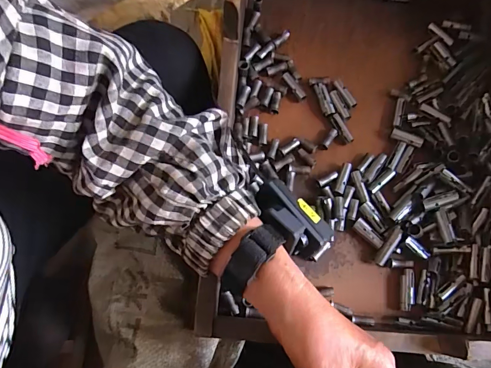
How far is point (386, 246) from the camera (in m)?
0.382
